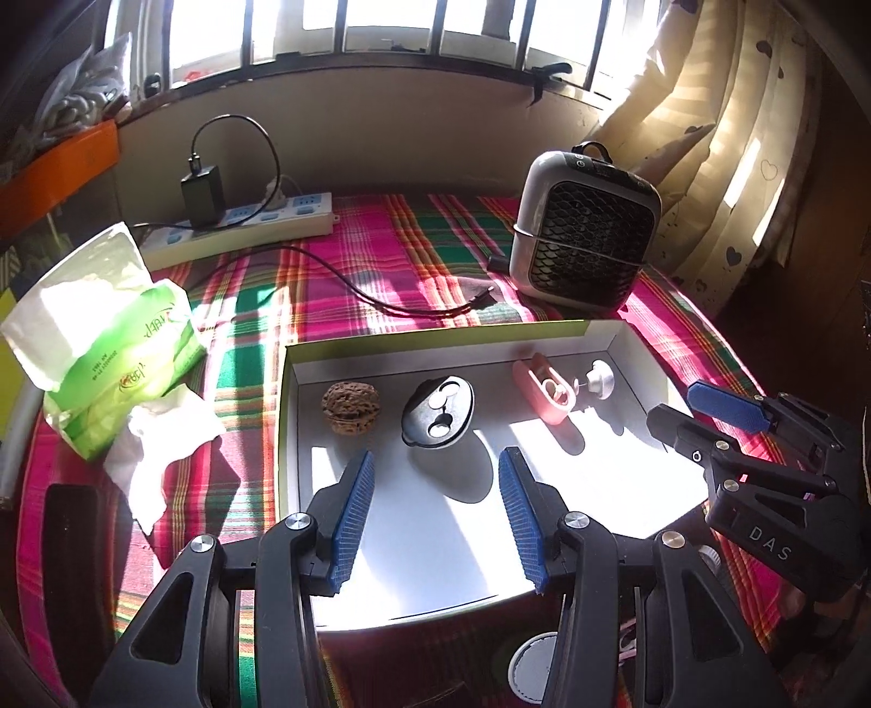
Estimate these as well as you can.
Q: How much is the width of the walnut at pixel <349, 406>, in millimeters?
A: 31 mm
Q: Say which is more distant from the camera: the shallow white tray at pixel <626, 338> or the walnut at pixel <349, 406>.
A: the shallow white tray
